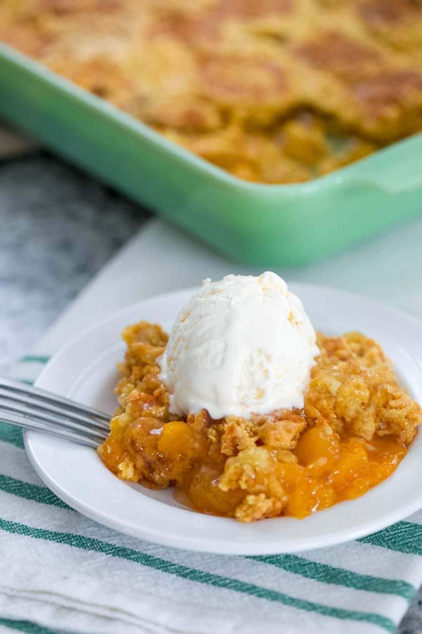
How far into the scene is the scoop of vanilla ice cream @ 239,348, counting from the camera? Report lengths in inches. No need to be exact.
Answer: 17 inches
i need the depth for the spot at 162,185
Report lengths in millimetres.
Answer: 561 millimetres
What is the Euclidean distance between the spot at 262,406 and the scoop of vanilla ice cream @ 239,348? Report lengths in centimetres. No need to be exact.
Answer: 2 centimetres
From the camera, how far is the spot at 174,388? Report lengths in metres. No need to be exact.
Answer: 0.43 metres
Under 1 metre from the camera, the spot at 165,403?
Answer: yes
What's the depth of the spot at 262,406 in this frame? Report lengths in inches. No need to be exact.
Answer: 17 inches
